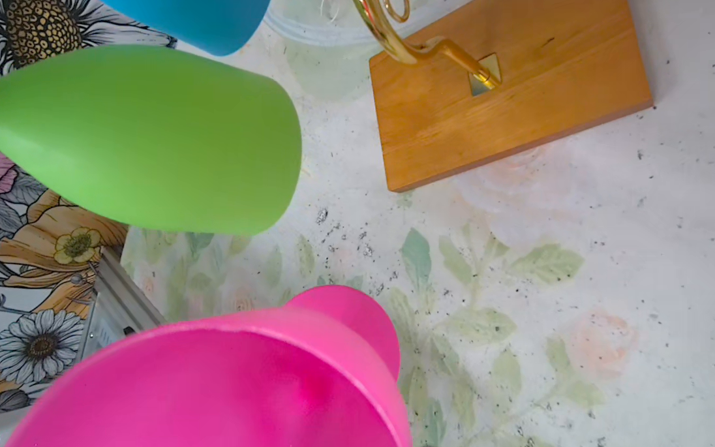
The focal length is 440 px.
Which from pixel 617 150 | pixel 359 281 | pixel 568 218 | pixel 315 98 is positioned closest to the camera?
pixel 617 150

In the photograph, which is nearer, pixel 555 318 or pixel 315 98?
pixel 555 318

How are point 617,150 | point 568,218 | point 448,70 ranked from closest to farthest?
point 617,150 → point 568,218 → point 448,70

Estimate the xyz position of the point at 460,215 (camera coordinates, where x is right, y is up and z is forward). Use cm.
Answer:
(8.9, 0.6, 36.2)

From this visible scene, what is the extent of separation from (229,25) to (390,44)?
8.7cm

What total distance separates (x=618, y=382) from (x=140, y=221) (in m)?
0.300

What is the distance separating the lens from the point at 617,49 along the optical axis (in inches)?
10.63

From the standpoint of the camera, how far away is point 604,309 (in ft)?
0.940

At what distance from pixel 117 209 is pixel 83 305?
708mm

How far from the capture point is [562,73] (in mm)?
293

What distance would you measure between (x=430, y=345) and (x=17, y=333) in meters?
0.687

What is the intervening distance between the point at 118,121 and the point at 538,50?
268mm

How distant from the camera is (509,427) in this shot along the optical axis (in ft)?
1.077

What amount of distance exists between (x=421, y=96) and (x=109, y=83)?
246 mm

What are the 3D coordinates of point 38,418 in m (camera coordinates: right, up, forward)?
(-0.058, -0.033, 0.089)

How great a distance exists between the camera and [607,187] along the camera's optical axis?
28.9cm

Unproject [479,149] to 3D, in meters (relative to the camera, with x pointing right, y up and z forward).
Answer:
(0.097, 0.053, 0.332)

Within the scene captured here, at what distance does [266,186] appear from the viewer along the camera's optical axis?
0.713ft

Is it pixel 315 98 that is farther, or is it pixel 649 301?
pixel 315 98

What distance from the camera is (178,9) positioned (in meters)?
0.232

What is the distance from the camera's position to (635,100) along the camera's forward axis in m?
0.263

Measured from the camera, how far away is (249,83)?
21.6cm

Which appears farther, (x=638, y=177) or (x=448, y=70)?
(x=448, y=70)
